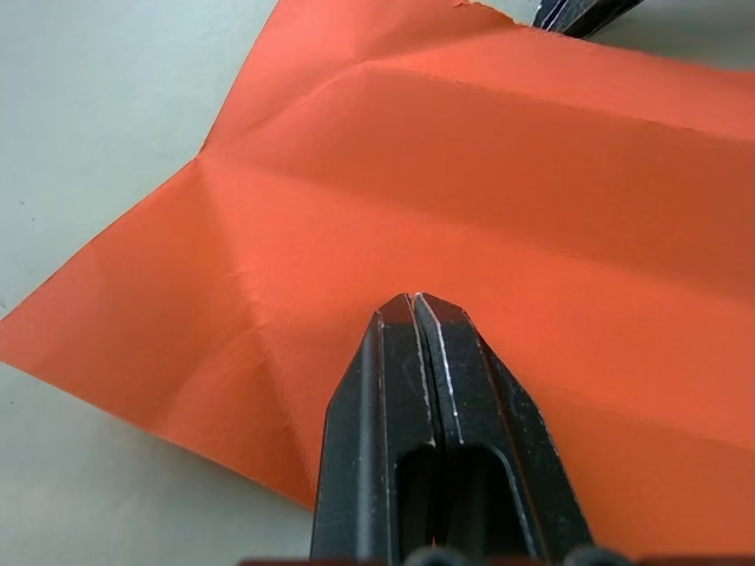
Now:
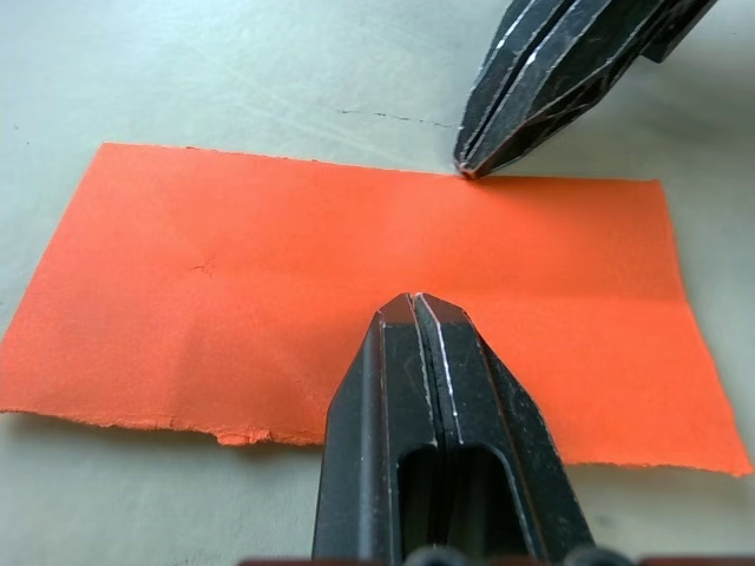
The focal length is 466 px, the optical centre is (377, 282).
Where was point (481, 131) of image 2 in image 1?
moved
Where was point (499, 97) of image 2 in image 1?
moved
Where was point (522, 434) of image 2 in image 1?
on the gripper
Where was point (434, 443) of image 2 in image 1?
on the gripper
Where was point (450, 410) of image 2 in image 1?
on the gripper
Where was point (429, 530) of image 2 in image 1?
on the gripper
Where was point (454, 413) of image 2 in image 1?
on the gripper
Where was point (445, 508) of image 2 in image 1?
on the gripper
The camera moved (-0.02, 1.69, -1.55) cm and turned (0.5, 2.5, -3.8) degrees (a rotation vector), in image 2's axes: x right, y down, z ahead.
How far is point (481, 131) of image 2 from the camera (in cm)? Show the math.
Same point in image 1: it moved, so can't triangulate
Estimated depth: about 11.8 cm
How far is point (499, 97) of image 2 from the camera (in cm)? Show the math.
Same point in image 1: it moved, so can't triangulate
Estimated depth: about 11.4 cm
